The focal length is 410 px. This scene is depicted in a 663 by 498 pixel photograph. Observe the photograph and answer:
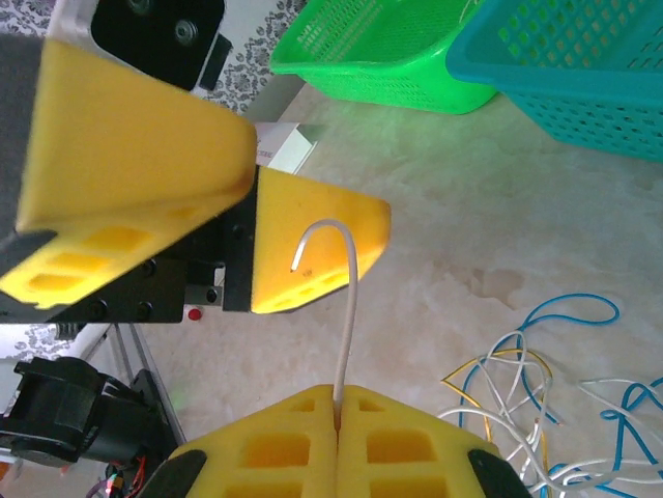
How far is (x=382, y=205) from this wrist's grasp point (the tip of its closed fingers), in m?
0.066

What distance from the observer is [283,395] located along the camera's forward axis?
0.360 meters

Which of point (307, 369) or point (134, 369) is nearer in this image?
point (307, 369)

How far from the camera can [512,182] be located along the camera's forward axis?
0.321m

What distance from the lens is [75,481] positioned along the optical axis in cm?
51.8

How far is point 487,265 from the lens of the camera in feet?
0.976

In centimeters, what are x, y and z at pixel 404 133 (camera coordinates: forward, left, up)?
(44.6, -8.0, 13.1)

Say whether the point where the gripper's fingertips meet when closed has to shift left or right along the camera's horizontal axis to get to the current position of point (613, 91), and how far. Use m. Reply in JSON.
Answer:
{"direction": "right", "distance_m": 0.125}

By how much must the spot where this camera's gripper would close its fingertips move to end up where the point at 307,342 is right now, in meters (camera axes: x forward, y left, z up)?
(0.283, 0.023, -0.047)

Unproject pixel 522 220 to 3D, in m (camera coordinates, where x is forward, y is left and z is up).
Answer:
(0.297, -0.140, 0.024)

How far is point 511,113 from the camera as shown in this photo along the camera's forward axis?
35.8cm

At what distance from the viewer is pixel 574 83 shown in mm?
196

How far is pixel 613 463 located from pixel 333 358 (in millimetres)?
203

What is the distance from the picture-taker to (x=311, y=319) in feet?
1.278

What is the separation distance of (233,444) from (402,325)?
264 millimetres

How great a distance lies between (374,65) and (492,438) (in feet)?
0.989

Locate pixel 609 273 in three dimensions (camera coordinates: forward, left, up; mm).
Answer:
(241, -166, -12)

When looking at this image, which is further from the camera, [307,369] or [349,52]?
[349,52]

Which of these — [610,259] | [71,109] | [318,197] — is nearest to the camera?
[71,109]

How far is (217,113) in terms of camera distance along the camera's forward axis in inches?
2.82

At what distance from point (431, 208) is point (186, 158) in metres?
0.315

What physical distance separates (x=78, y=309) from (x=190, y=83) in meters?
0.093

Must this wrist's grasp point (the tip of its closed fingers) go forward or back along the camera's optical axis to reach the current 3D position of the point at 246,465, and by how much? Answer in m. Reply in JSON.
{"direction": "back", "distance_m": 0.031}

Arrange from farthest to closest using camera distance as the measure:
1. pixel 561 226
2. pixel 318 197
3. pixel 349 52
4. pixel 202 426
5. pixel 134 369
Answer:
1. pixel 349 52
2. pixel 134 369
3. pixel 202 426
4. pixel 561 226
5. pixel 318 197

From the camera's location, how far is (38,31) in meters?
0.547

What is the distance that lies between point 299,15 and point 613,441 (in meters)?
0.609

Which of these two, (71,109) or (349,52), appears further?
(349,52)
